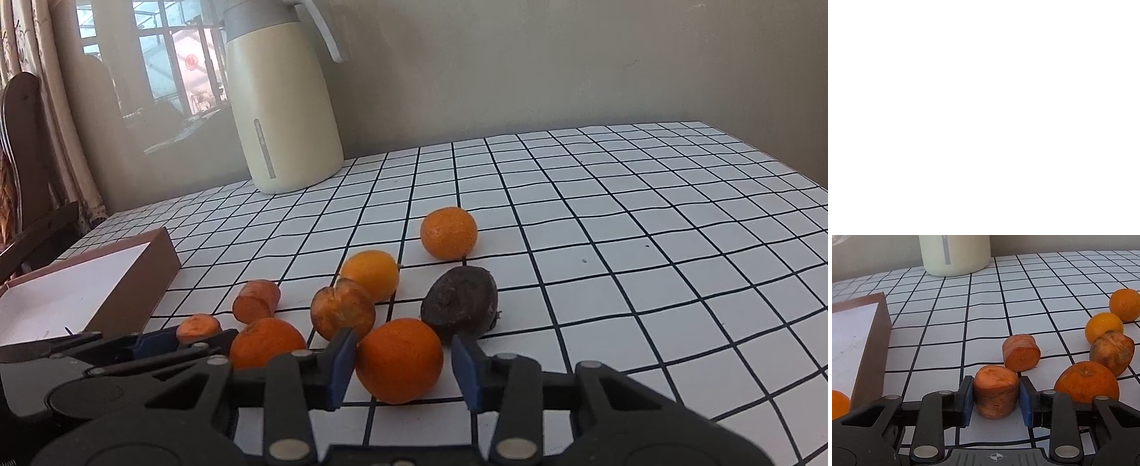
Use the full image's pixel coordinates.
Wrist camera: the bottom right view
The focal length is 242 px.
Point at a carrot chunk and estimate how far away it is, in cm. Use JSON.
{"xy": [996, 395], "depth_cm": 13.6}
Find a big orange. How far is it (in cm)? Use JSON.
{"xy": [1086, 381], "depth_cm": 12.9}
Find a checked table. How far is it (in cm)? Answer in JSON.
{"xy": [1061, 282], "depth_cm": 35.3}
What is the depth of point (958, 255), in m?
0.397
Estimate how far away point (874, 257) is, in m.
0.523
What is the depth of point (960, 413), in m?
0.101
